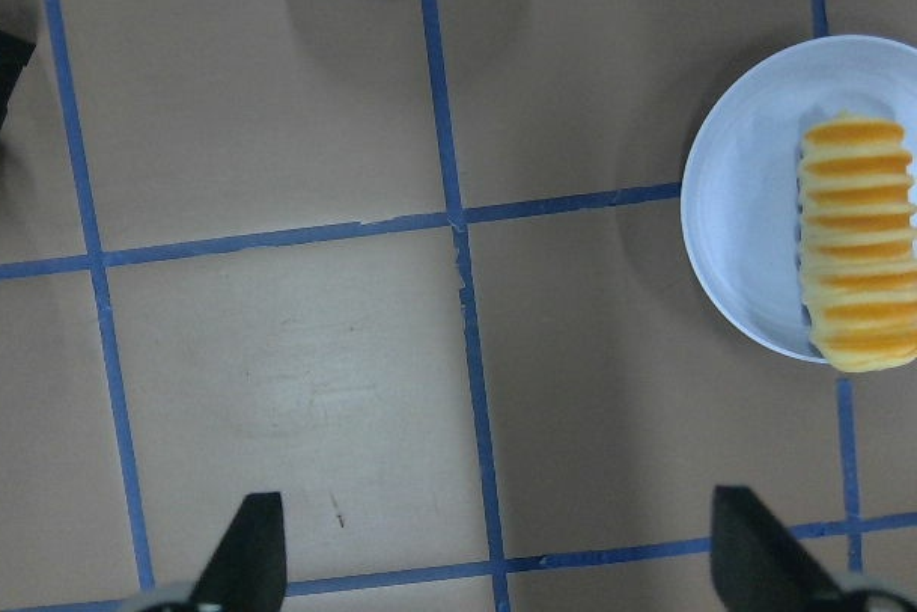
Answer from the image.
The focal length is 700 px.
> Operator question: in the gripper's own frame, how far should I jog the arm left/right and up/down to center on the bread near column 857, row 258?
Go 8.9 in to the right and 1.1 in up.
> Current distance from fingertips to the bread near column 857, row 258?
Looks like 13.2 in.
